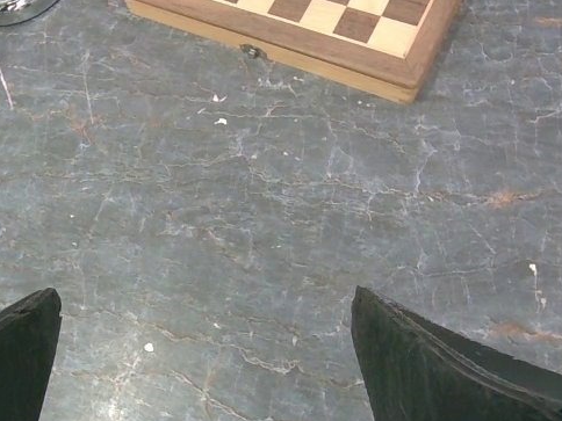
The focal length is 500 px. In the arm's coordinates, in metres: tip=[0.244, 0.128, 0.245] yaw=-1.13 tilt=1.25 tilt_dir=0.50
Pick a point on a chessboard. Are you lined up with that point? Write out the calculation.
Chessboard: pixel (348, 19)
Going straight down, the gripper lands at: (264, 375)
Offset right in the picture ≈ 0.086 m
Offset up in the picture ≈ 0.288 m
Picture right, in the arm's axes = (cos(yaw), sin(yaw)) = (cos(-1.13), sin(-1.13)) = (0.427, -0.904)
Picture up, in the arm's axes = (-sin(yaw), cos(yaw)) = (0.904, 0.427)
Move = offset right × picture right + offset up × picture up = 0.086 × (0.427, -0.904) + 0.288 × (0.904, 0.427) = (0.297, 0.045) m
New position = tip + move = (0.244, 0.128) + (0.297, 0.045) = (0.541, 0.173) m
Distance to move = √(0.297² + 0.045²) = 0.300 m
Lined up (within 0.02 m)? 0.300 ≥ 0.02, so no
